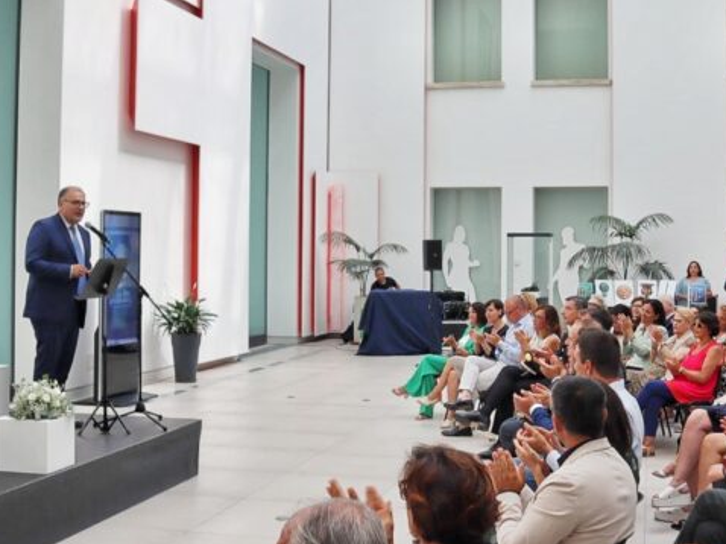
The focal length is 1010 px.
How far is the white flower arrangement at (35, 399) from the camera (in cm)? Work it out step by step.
Opposite edges: (8, 408), (71, 402)
Actual span ≈ 33.5 cm
Apparent span = √((71 − 8)² + (408 − 402)²) = 63 px
Depth = focal length × actual span ÷ apparent span = 1010 × 33.5 ÷ 63 = 537.1 cm
